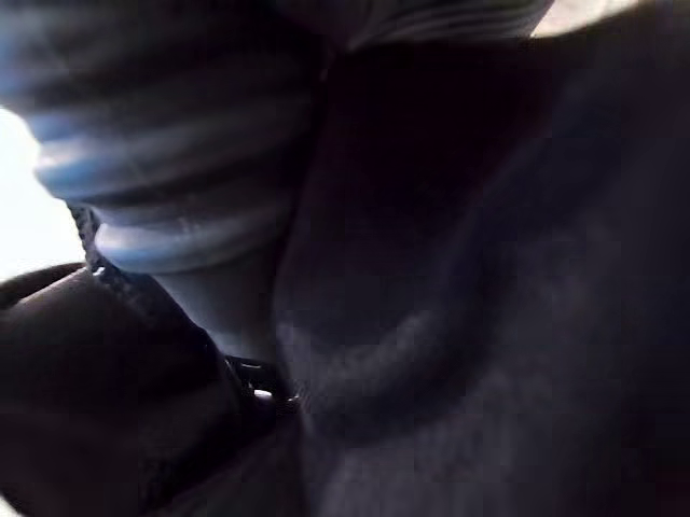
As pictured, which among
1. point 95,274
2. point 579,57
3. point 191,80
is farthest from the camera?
point 95,274

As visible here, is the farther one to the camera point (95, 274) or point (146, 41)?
point (95, 274)

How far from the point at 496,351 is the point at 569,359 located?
0.013m

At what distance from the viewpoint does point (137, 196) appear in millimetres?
69

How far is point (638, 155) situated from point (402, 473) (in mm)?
83

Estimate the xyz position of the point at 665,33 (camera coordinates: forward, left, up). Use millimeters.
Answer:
(62, -66, 47)

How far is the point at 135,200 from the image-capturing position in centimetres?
7.2

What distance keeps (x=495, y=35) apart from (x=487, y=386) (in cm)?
8.2

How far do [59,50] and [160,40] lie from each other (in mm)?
19

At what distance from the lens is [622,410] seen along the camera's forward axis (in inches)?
2.14

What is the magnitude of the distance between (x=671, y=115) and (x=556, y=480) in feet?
0.232

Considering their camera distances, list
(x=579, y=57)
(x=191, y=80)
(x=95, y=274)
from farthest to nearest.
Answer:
(x=95, y=274), (x=579, y=57), (x=191, y=80)

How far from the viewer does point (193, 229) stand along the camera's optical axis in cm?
6.3

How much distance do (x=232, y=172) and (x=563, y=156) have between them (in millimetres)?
71

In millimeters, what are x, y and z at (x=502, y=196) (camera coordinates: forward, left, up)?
(66, -34, 15)

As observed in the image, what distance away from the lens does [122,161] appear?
0.228ft

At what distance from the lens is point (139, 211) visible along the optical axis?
69 mm

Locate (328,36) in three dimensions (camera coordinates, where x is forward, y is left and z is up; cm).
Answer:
(4.6, 0.1, 3.3)

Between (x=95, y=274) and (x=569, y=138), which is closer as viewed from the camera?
(x=569, y=138)

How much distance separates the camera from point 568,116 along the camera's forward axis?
7.3 cm

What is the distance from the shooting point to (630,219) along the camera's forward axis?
6.0 centimetres

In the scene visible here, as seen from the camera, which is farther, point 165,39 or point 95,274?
point 95,274

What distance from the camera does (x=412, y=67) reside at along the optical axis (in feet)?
0.203
